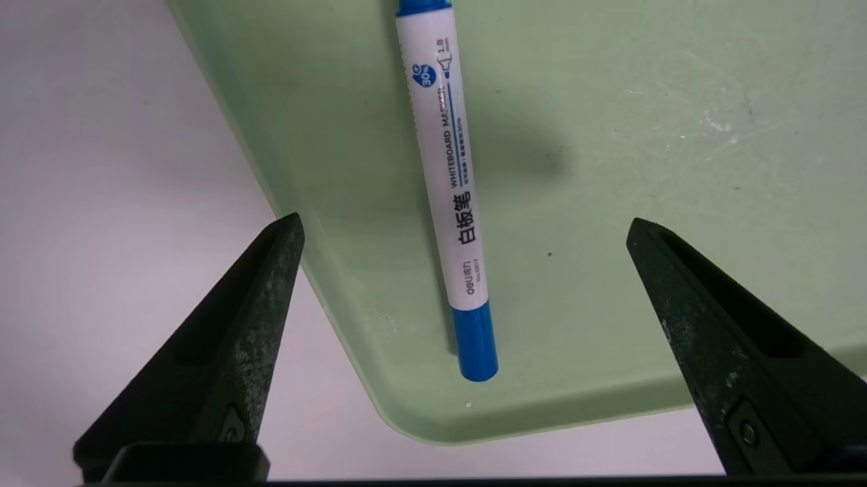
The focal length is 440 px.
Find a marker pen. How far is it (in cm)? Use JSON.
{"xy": [423, 31], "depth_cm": 11.7}
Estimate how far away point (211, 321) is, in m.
0.083
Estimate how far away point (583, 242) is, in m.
0.165
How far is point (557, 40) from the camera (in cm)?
13.2
